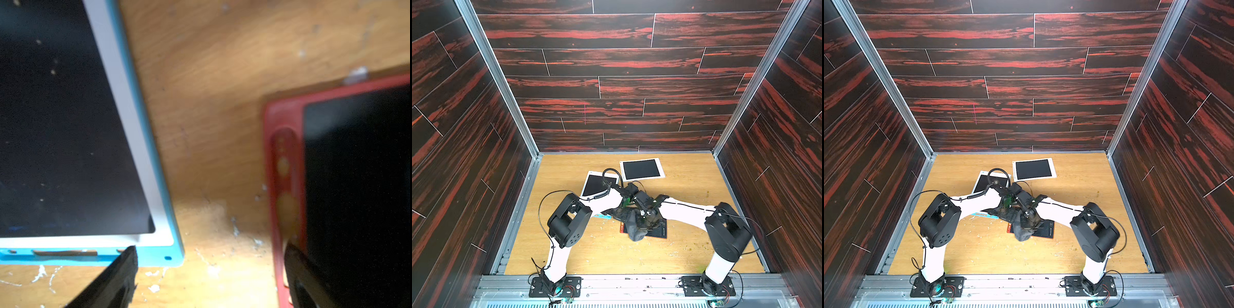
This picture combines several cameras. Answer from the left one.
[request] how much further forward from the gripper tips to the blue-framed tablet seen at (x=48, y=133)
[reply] 1.9 cm.
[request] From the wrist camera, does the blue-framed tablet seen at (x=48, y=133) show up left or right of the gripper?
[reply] Left!
